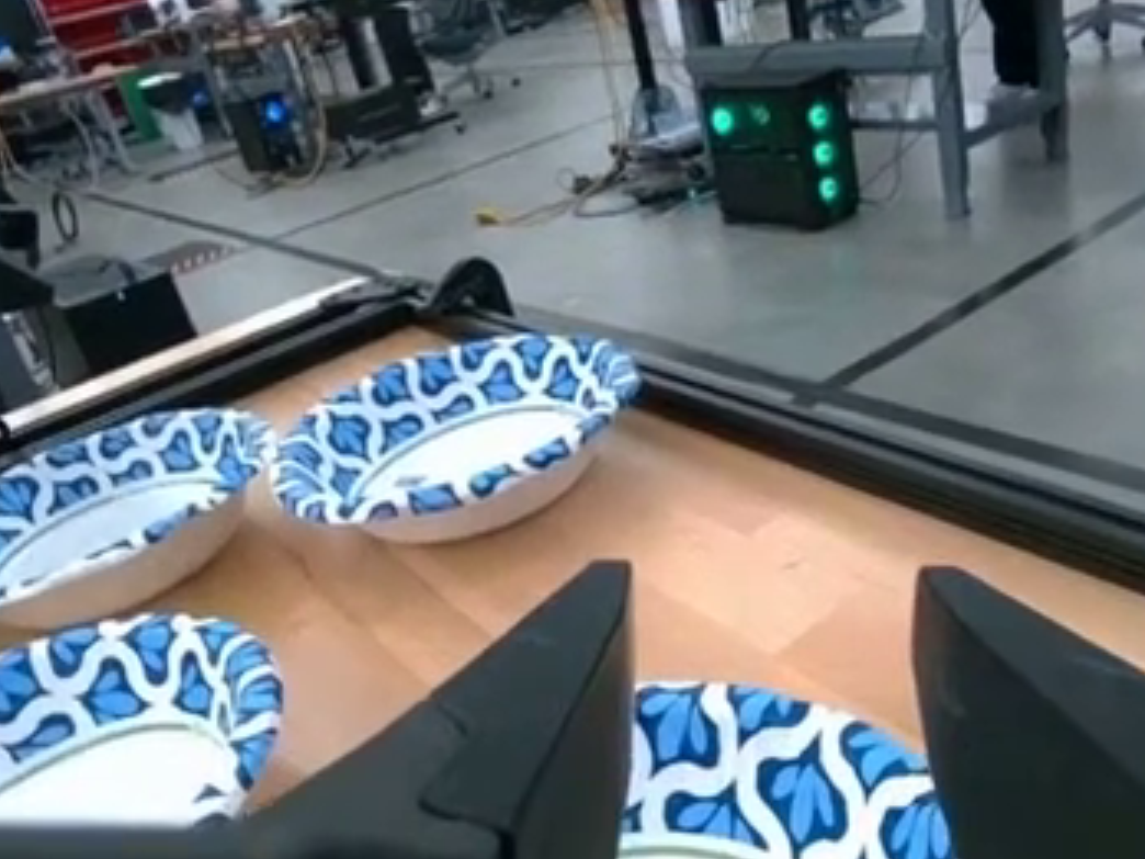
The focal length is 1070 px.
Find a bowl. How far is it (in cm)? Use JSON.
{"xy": [445, 449], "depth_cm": 56.6}
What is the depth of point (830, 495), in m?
0.446
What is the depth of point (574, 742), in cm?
7.5
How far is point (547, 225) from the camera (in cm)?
431.4
